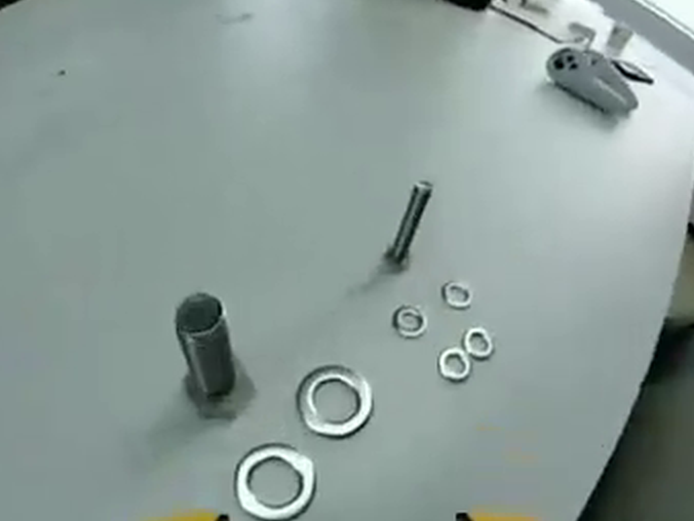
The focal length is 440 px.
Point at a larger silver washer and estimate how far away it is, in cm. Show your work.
Location: (329, 376)
Endpoints: (298, 401), (372, 401)
Apparent size = 372 - 298 = 74 px
True size: about 3.6 cm
Distance = focal length * true size / apparent size = 440 * 3.6 / 74 = 21.4 cm
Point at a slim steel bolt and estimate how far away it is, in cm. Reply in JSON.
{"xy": [419, 197], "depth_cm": 21.0}
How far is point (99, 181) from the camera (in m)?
0.265
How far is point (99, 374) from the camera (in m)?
0.197
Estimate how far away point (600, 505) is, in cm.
20.0
